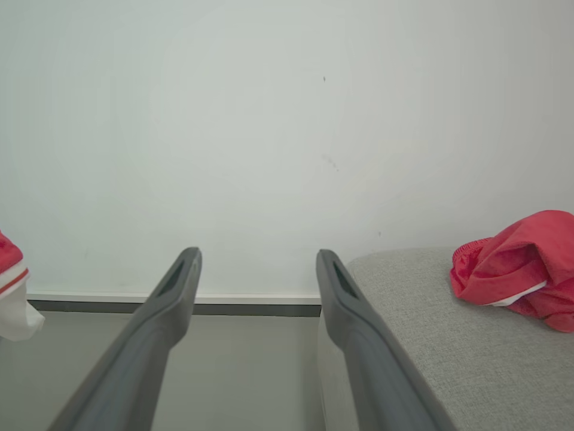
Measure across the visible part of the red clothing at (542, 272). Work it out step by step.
True size ≈ 10.9 cm
Endpoints: (529, 315), (561, 211)
Size in the image = sqrt((561 - 529)^2 + (315 - 211)^2) = 109 px
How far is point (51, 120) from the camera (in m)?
0.633
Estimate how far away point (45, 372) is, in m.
0.680
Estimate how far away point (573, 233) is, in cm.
25.8
